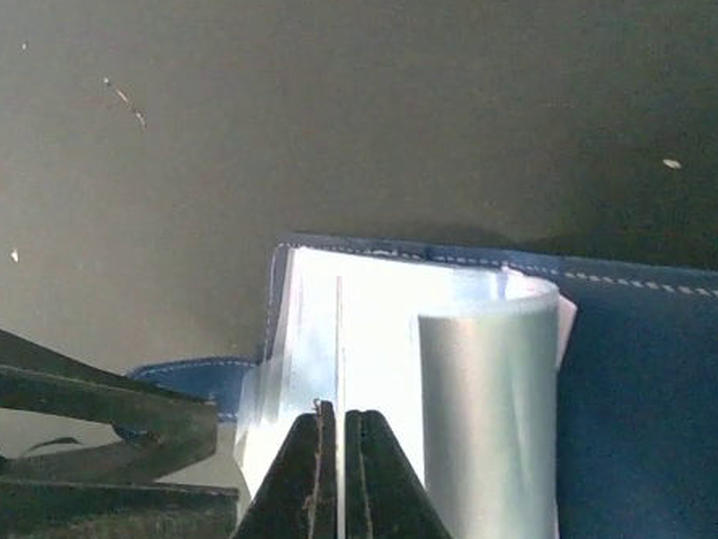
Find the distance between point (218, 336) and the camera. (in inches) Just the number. 8.7
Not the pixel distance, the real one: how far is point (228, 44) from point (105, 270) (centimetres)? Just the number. 11.7
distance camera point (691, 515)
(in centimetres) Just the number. 12.4
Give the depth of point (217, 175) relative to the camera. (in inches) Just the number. 8.6
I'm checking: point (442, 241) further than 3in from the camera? yes
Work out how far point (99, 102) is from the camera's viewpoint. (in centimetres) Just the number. 27.3
